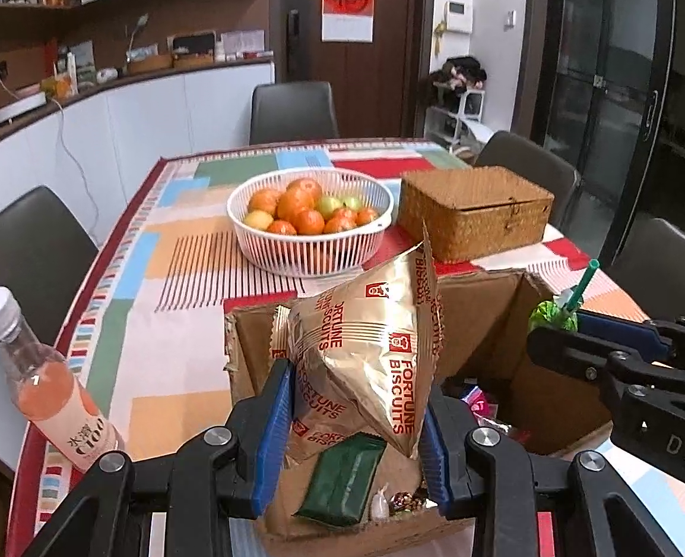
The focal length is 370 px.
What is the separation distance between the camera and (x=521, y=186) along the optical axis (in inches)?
23.16

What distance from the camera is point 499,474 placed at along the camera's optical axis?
0.204ft

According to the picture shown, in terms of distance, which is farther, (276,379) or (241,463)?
(276,379)

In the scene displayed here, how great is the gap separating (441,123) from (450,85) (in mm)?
291

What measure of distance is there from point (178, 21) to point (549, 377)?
222.7 centimetres

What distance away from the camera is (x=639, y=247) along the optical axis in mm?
541

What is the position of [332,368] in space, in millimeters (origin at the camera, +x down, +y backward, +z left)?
(24, -96, 3)

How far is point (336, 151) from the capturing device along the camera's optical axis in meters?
0.998

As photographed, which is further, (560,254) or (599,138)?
(599,138)

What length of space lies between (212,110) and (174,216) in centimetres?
125.2

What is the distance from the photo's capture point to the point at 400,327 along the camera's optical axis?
0.342 feet

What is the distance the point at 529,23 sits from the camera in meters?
1.346

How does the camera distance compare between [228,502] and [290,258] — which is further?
[290,258]

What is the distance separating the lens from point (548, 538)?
0.709ft

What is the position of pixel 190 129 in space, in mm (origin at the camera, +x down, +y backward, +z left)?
(-764, -1663, 787)

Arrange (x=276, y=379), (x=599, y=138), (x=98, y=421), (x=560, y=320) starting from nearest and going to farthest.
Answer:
(x=276, y=379) → (x=560, y=320) → (x=98, y=421) → (x=599, y=138)

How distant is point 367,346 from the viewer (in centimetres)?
9.9

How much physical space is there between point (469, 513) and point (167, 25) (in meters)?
2.272

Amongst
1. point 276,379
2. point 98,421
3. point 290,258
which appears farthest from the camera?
point 290,258

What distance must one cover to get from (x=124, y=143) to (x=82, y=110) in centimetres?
41.9

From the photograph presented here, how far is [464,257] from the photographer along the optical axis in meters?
0.544

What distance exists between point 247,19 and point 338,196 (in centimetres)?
167.9

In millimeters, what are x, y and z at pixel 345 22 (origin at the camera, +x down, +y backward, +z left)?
(-1602, -1889, -8)
